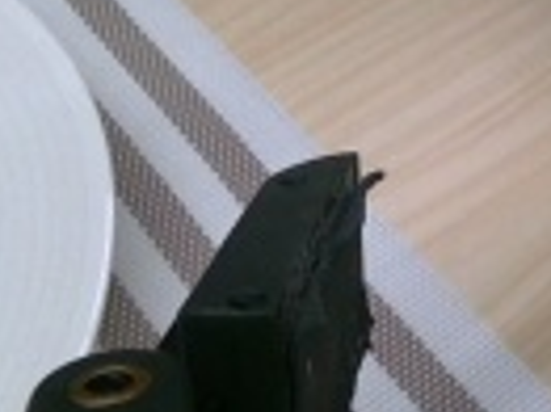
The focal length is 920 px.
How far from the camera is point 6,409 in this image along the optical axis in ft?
0.589

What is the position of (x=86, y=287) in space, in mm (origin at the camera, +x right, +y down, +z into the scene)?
(-35, 16, 189)

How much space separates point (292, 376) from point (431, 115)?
18.3cm

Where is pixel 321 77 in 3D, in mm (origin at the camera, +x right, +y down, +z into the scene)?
(14, -36, 260)

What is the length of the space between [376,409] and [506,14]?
0.132 m

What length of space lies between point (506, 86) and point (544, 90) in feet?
0.036

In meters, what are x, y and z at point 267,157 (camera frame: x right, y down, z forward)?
(-0.001, -0.013, 0.246)

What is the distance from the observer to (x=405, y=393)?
0.207 metres

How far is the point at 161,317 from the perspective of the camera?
0.223 metres

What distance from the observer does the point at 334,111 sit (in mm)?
254

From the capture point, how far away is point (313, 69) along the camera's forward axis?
26.3cm

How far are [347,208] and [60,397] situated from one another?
0.036 m

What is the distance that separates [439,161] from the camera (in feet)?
0.794

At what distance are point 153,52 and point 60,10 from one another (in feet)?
0.106

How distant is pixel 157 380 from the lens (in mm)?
74

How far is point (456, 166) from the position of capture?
0.790ft

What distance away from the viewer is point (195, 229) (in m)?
0.236
